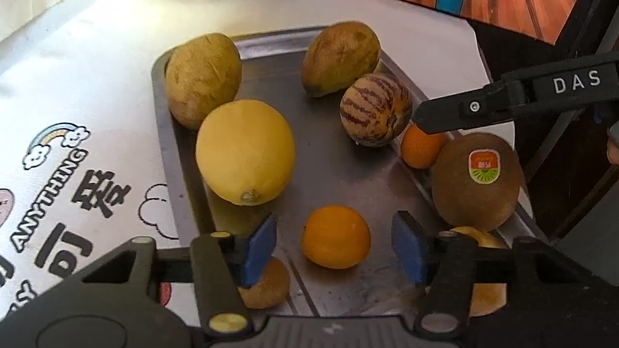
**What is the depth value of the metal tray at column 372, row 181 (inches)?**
Roughly 9.4 inches from the viewpoint.

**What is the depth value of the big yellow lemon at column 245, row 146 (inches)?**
Roughly 7.1 inches from the viewpoint.

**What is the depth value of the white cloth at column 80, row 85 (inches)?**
Roughly 10.0 inches from the viewpoint.

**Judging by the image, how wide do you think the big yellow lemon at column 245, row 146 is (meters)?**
Approximately 0.054 meters.

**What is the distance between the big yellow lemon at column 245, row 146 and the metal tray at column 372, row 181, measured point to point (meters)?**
Estimated: 0.096 meters.

